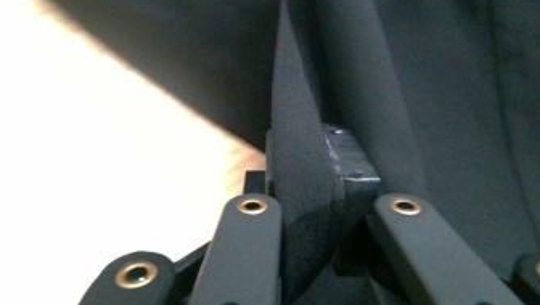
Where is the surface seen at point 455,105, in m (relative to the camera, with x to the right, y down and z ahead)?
(0.097, -0.025, 0.181)

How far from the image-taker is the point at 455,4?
194mm

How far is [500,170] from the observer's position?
173mm

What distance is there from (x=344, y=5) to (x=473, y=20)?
0.094 meters

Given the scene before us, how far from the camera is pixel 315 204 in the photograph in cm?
8.0

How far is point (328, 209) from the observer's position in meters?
0.079

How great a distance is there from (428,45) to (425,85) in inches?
0.99

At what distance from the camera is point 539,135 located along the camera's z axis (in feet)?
0.589

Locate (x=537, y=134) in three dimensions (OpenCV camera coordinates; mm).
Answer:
(140, -10, 180)

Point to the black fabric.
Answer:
(293,116)

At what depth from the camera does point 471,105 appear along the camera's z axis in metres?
0.182

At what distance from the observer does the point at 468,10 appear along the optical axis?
0.194m

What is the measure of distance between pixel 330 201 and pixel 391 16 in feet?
0.501

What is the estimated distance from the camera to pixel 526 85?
0.185 metres

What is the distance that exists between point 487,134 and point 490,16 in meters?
0.070
